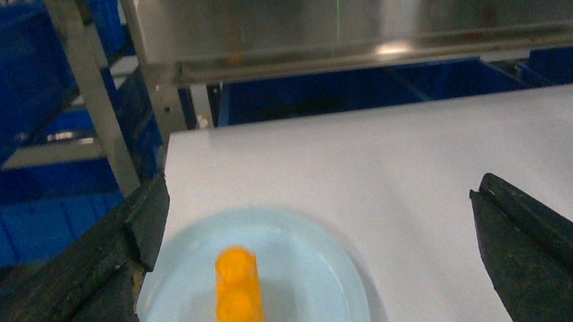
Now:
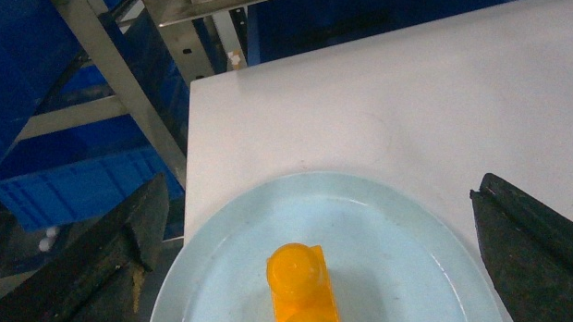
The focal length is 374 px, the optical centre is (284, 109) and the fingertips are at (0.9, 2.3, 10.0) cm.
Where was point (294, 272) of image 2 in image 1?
[234, 264]
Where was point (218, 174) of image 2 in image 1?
[184, 207]
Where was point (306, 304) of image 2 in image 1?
[240, 286]
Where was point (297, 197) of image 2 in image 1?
[243, 227]
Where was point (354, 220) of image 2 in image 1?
[282, 245]
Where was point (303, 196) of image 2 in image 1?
[248, 227]
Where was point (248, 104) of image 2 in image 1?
[215, 156]
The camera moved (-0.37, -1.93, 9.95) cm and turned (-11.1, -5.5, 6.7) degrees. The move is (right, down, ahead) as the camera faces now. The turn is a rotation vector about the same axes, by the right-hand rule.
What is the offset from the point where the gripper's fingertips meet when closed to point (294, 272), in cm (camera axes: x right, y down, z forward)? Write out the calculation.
Same point in image 1: (234, 264)
Lens distortion: small
With the camera's turn undone = (234, 264) rotated by (11.1, 5.5, -6.7) degrees = (285, 186)
Parallax in y = 186 − 272 = -86 px
Pixels from centre = 186 − 109 = 77 px
Depth = (focal length × move down − pixels from centre × move ahead) ÷ parallax = (374 × (-1.93) − 77 × 9.95) ÷ (-86) = (-721.82 − 766.15) ÷ (-86) = -1487.97 ÷ (-86) = 17.3 cm
Right of the camera = (x − centre x) × depth ÷ focal length = (294 − 284) × 17.3 ÷ 374 = 0.5 cm
Down from the camera = (y − centre y) × depth ÷ focal length = (272 − 109) × 17.3 ÷ 374 = 7.5 cm
Offset = (right, down, depth) − fingertips = (0.5, 7.5, 17.3) − (0.9, 2.3, 10.0) = (-0.4, 5.2, 7.3) cm
Between the fingers? no
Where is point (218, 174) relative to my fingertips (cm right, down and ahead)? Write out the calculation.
Same point in image 1: (184, 207)
Lens distortion: small
With the camera's turn undone = (184, 207) rotated by (11.1, 5.5, -6.7) degrees = (232, 140)
Parallax in y = 140 − 174 = -34 px
Pixels from centre = 140 − 109 = 31 px
Depth = (focal length × move down − pixels from centre × move ahead) ÷ parallax = (374 × (-1.93) − 31 × 9.95) ÷ (-34) = (-721.82 − 308.45) ÷ (-34) = -1030.27 ÷ (-34) = 30.3 cm
Right of the camera = (x − centre x) × depth ÷ focal length = (218 − 284) × 30.3 ÷ 374 = -5.3 cm
Down from the camera = (y − centre y) × depth ÷ focal length = (174 − 109) × 30.3 ÷ 374 = 5.3 cm
Offset = (right, down, depth) − fingertips = (-5.3, 5.3, 30.3) − (0.9, 2.3, 10.0) = (-6.2, 3.0, 20.3) cm
Between the fingers? no
